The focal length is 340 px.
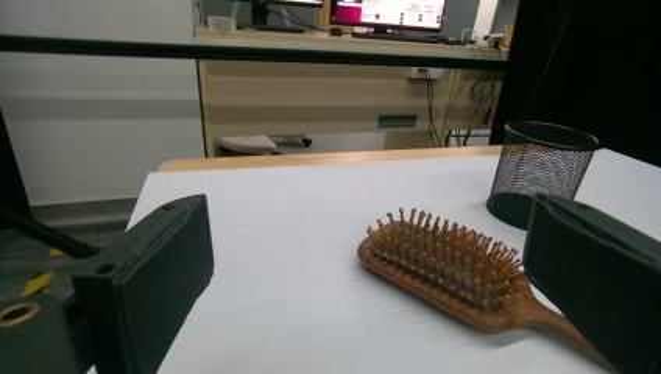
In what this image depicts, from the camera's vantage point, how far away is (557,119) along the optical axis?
1310 mm

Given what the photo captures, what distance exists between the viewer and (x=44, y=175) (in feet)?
4.08

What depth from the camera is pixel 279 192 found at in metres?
0.40

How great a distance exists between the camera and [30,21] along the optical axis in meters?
1.05

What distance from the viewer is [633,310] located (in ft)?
0.21

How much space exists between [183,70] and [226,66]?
0.536 ft

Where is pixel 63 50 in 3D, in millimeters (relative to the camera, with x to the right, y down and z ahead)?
(-709, -362, 891)

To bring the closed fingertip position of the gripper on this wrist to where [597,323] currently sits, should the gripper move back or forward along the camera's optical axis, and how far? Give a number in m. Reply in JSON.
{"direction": "back", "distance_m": 0.041}

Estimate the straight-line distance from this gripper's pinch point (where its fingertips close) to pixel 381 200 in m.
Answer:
0.29

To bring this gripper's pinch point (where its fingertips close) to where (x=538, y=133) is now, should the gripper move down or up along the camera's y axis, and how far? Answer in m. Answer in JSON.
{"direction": "up", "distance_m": 0.066}

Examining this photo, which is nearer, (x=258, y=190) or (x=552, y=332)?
(x=552, y=332)

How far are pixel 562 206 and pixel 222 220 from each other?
0.986ft

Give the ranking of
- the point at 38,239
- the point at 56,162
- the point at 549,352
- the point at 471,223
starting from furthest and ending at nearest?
the point at 56,162, the point at 38,239, the point at 471,223, the point at 549,352

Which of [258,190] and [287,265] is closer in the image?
[287,265]

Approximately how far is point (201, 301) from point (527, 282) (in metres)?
0.24

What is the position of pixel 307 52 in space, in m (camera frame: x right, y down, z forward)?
(-0.071, -0.443, 1.112)

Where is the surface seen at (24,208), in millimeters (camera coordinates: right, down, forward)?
(-1118, 80, 1227)

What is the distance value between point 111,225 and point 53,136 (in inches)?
15.70

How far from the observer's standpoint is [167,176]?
408mm

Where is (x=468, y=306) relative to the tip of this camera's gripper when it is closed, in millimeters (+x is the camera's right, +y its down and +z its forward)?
(85, 76, 118)

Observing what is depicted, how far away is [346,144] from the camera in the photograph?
2.16 metres

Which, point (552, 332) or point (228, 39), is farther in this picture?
point (228, 39)

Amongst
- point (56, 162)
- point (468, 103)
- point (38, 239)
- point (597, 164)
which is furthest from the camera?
point (468, 103)

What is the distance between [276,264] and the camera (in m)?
0.28

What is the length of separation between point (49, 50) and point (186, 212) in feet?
3.69

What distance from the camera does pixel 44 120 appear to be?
1173 millimetres

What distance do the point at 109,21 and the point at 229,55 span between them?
45.6cm
